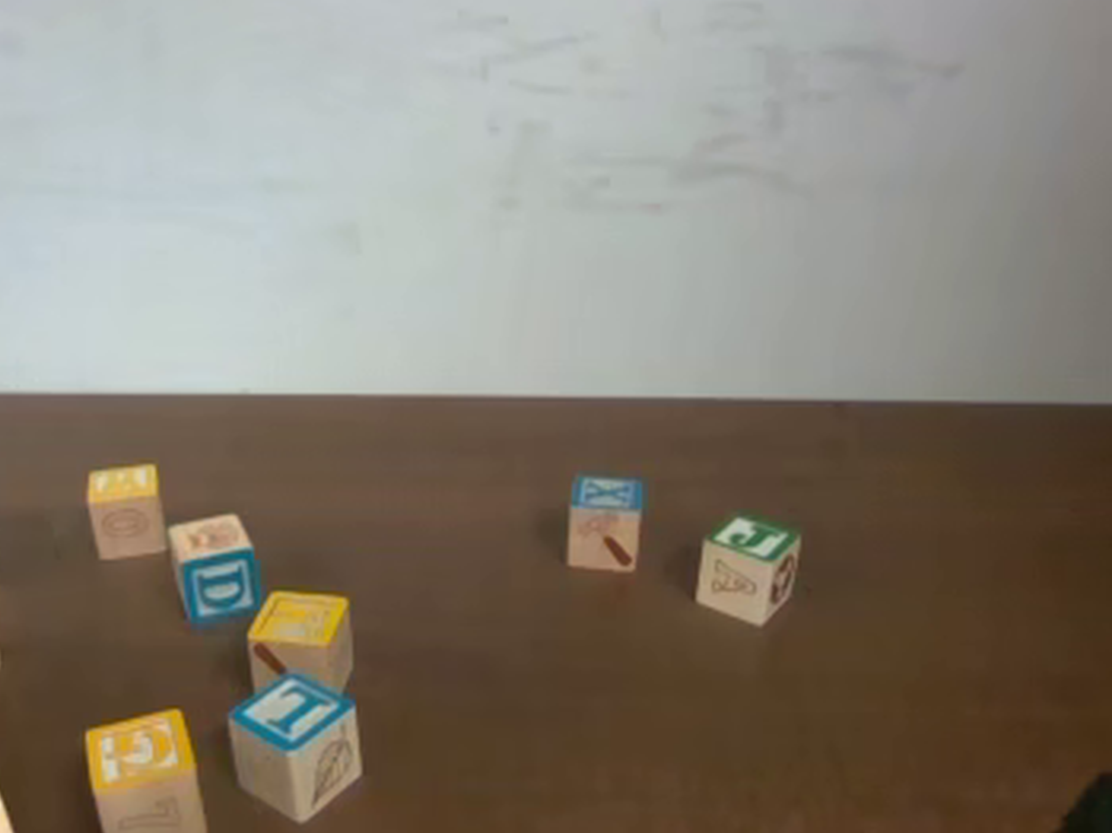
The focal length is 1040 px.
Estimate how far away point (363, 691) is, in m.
0.39
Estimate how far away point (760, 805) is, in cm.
33.6
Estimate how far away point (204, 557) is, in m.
0.42
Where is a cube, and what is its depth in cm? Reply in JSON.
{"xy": [144, 761], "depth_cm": 31.4}
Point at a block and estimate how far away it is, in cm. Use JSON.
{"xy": [300, 761], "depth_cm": 32.1}
